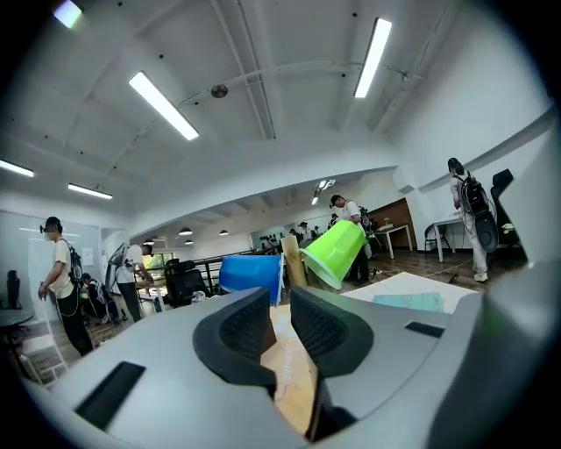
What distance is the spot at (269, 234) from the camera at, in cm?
478.0 cm
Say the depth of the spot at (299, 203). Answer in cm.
502.7 cm
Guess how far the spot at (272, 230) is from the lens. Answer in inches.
188.6 in
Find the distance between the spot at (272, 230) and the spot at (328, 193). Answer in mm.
2640 mm
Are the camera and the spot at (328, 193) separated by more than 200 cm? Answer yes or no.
yes
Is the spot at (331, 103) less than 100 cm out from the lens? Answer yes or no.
no
